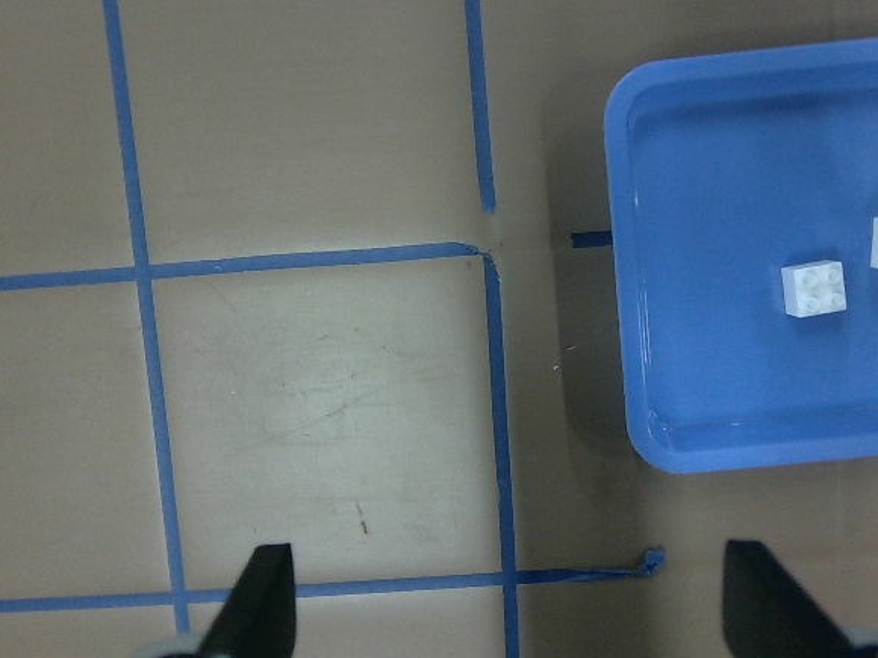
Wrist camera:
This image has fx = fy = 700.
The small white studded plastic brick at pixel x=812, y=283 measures 3.7 cm across.
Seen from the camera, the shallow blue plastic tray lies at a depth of 47.3 cm.
